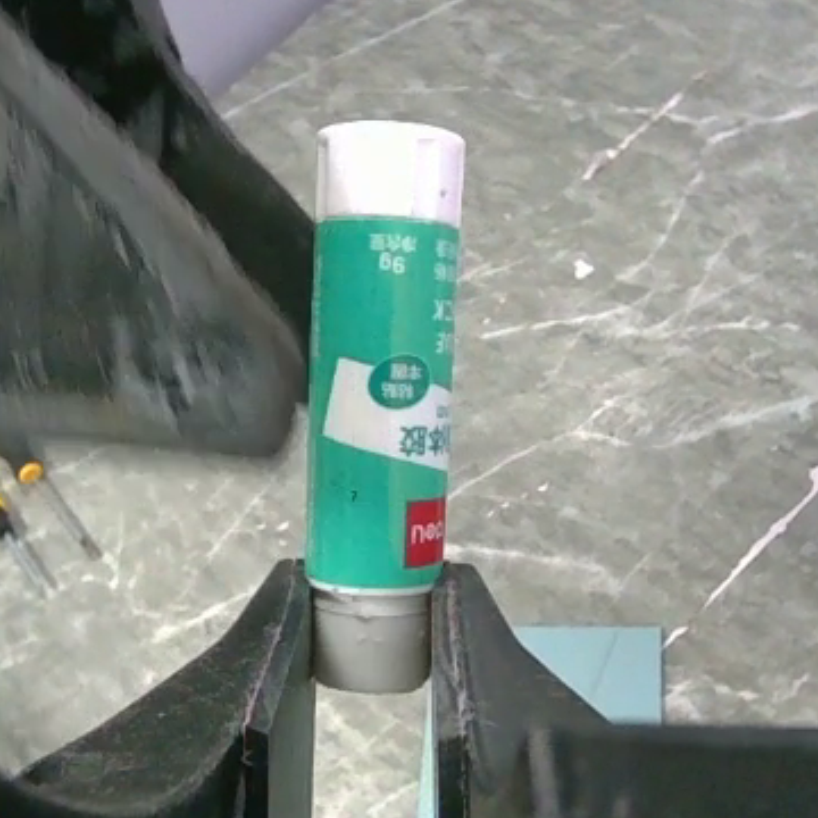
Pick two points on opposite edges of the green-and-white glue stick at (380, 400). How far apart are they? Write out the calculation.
True size ≈ 7.3 cm
Endpoints: (368, 692), (392, 124)
Apparent size = √((392 - 368)² + (692 - 124)²) = 569 px
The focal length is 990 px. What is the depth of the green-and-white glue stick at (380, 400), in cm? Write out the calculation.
Distance from the camera = focal length · true size / apparent size = 990 · 7.3 / 569 = 12.7 cm
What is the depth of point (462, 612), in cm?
11.8
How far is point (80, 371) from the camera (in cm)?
9.4
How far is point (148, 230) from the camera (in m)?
0.092
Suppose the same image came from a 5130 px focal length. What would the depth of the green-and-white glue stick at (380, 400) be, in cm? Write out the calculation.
Distance from the camera = focal length · true size / apparent size = 5130 · 7.3 / 569 = 65.8 cm
